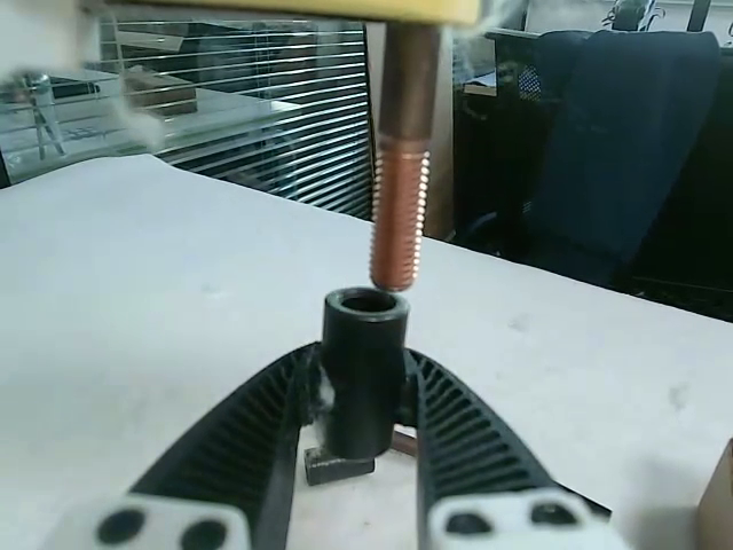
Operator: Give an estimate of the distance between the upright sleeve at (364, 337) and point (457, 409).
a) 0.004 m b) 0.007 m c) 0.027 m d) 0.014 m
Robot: c) 0.027 m
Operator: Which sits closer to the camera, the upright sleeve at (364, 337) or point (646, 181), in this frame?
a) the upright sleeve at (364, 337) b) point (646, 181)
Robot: a) the upright sleeve at (364, 337)
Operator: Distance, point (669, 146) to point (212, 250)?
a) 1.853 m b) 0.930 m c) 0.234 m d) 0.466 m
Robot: d) 0.466 m
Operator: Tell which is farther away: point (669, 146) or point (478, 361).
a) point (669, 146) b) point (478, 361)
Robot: a) point (669, 146)
